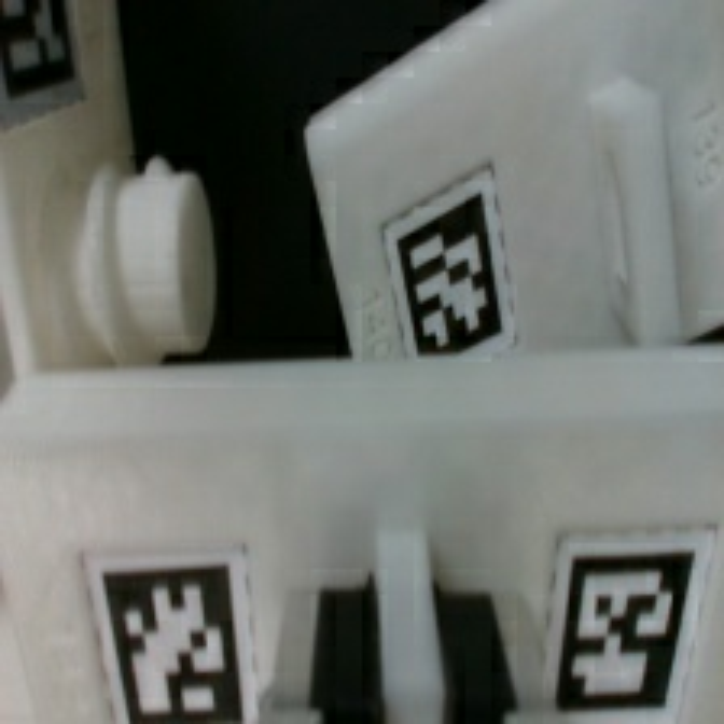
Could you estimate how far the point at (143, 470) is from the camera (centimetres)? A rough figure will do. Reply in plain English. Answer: Close to 7 cm.
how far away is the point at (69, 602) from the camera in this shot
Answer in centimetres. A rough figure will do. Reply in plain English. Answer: The depth is 7 cm.
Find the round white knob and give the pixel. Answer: (147, 253)
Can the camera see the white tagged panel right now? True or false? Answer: True
